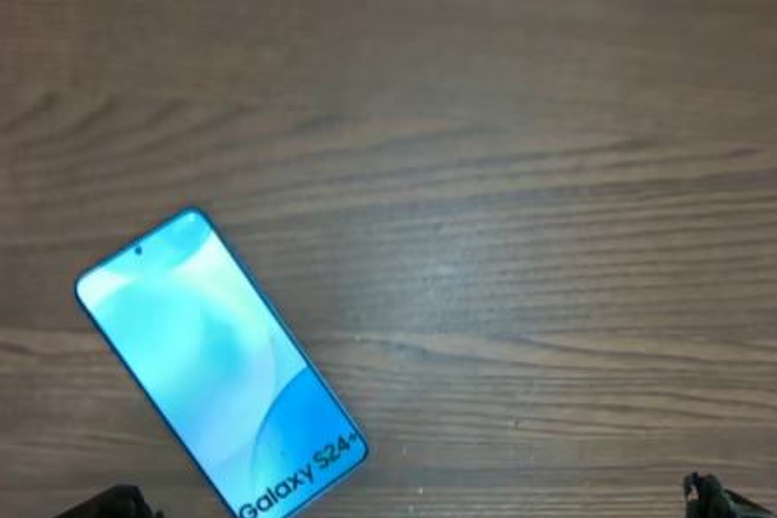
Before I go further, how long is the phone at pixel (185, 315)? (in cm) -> ~15.6 centimeters
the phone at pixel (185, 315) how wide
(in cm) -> ~7.4 centimeters
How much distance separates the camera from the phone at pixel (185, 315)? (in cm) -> ~28.1 centimeters
